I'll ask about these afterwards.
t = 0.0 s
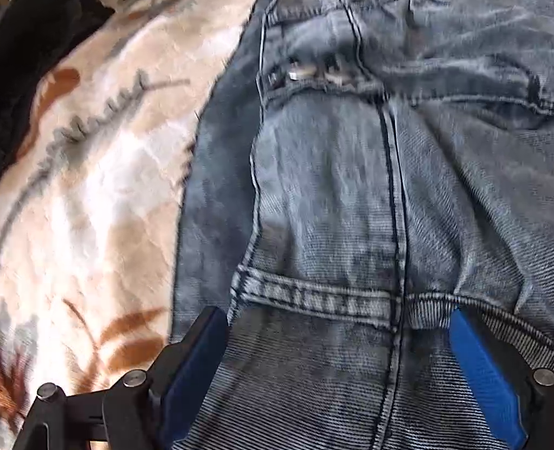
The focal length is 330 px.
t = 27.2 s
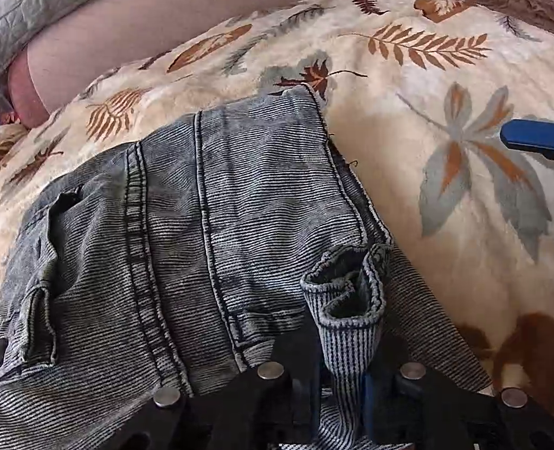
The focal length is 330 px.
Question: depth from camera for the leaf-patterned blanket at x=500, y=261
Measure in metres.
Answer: 0.128 m

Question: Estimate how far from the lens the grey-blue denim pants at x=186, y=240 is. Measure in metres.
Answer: 0.141 m

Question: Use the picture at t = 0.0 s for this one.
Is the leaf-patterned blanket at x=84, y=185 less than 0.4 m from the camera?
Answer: Yes

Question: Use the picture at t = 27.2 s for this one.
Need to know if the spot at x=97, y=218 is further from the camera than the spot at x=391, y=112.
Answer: No

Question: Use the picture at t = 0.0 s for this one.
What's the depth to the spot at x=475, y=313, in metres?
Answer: 0.083 m

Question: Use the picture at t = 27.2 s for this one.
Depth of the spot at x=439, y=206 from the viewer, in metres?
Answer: 0.156 m

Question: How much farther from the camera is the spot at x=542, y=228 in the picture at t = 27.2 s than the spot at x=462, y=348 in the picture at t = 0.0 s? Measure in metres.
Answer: 0.050 m

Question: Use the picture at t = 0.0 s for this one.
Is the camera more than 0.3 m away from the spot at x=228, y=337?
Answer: No

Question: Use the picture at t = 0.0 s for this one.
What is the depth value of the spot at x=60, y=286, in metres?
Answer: 0.169 m

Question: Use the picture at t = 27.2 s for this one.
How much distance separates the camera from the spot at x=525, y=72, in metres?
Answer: 0.224 m

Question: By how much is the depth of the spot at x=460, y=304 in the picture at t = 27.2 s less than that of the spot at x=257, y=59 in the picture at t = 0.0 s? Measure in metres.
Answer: 0.083 m

